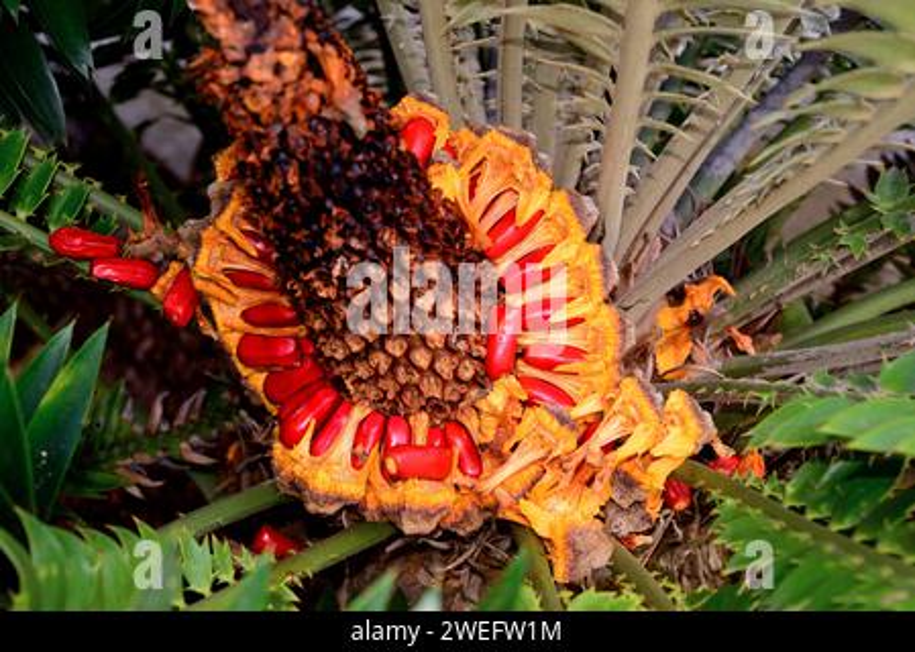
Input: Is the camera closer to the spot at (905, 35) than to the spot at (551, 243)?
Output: yep
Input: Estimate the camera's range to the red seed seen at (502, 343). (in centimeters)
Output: Maybe 86.6cm.
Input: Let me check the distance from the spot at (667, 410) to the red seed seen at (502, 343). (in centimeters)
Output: Roughly 8.5cm in a straight line.
